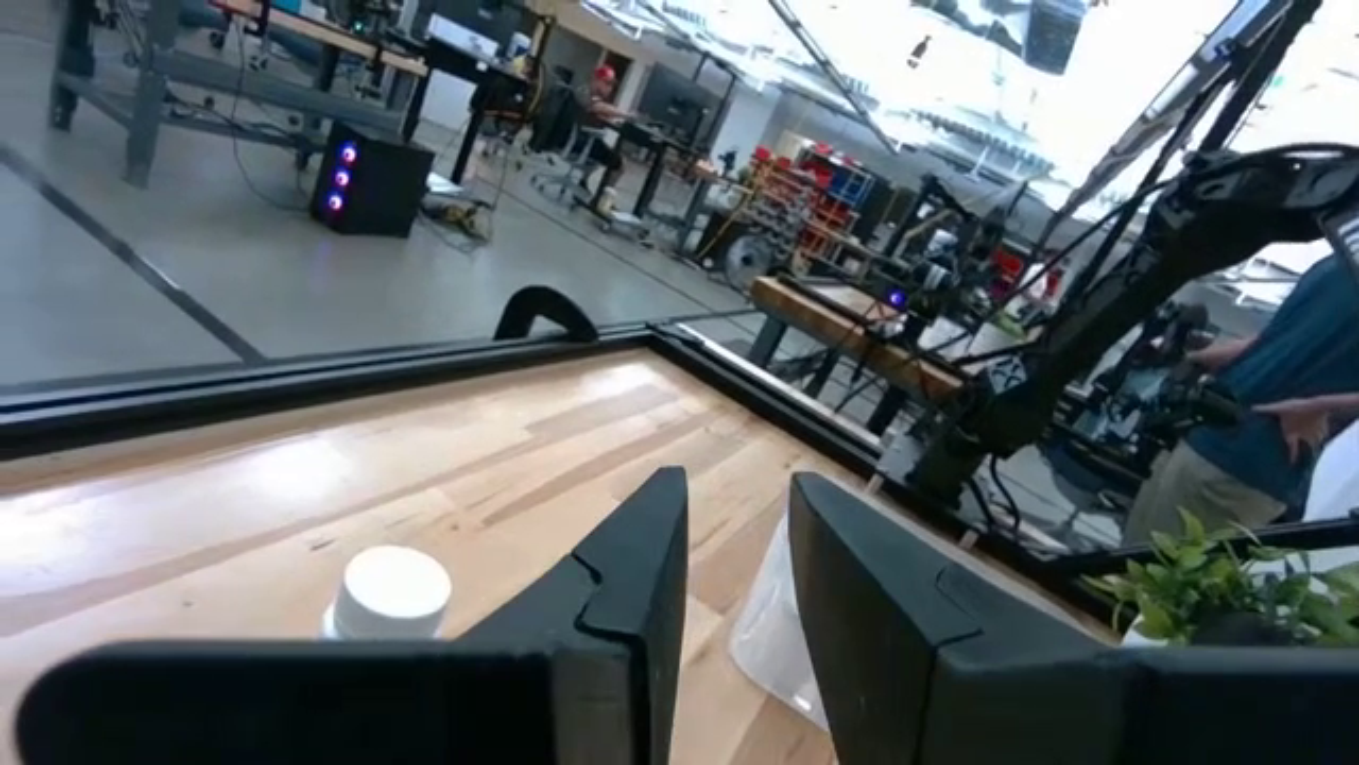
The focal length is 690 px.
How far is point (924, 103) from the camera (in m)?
4.463
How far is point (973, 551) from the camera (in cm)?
72.8
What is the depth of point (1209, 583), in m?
0.548
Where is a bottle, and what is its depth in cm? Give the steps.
Location: (389, 606)
Edge pixels: (338, 592), (451, 592)
Span in the image = 451 - 338 = 113 px
True span ~ 3.7 cm
Distance = focal length * true span / span in the image = 690 * 3.7 / 113 = 22.6 cm
